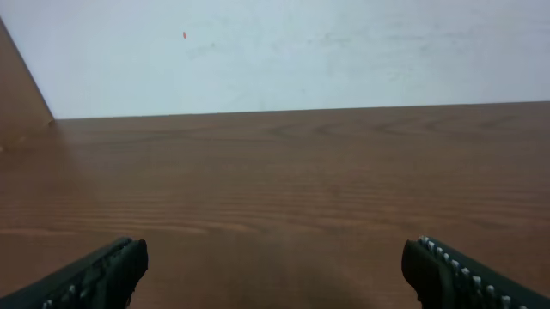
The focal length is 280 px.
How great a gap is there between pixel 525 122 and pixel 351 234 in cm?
45.5

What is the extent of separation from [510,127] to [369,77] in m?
0.266

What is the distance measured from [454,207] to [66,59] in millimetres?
746

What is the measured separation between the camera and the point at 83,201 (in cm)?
38.7

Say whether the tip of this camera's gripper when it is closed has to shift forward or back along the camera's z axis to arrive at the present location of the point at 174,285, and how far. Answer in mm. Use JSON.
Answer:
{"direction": "forward", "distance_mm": 175}

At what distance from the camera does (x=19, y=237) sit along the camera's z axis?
1.102 ft

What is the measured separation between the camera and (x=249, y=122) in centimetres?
57.6

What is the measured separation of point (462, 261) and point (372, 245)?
23.8 centimetres

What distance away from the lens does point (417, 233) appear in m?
0.308

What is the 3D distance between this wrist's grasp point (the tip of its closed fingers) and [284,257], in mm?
209

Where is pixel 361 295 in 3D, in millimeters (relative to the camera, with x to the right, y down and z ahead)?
(76, 128, 251)

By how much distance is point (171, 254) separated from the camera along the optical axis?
302 millimetres

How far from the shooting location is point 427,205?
1.125 feet

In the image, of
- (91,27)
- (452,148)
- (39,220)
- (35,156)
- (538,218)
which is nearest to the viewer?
(538,218)

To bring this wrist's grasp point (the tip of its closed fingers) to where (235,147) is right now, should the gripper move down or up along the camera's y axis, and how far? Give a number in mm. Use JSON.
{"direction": "up", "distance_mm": 47}

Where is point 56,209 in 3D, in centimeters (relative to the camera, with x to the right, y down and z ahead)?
(-30.1, 7.5, 37.6)

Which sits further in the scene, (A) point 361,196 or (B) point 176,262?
(A) point 361,196

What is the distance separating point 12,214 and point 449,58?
0.771 meters

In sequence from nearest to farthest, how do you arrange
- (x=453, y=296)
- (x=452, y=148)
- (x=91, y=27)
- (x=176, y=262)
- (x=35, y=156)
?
1. (x=453, y=296)
2. (x=176, y=262)
3. (x=452, y=148)
4. (x=35, y=156)
5. (x=91, y=27)

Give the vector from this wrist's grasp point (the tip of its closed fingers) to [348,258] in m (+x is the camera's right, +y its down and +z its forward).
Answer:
(0.074, 0.073, 0.190)

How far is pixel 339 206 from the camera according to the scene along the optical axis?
13.84 inches

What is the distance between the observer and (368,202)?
1.159 ft

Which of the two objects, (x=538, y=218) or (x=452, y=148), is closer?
(x=538, y=218)

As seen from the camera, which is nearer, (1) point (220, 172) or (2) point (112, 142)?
(1) point (220, 172)

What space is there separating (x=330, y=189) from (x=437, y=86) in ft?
1.253

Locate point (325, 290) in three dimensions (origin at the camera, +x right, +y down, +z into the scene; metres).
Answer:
(0.045, 0.126, 0.258)

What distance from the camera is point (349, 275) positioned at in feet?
0.883
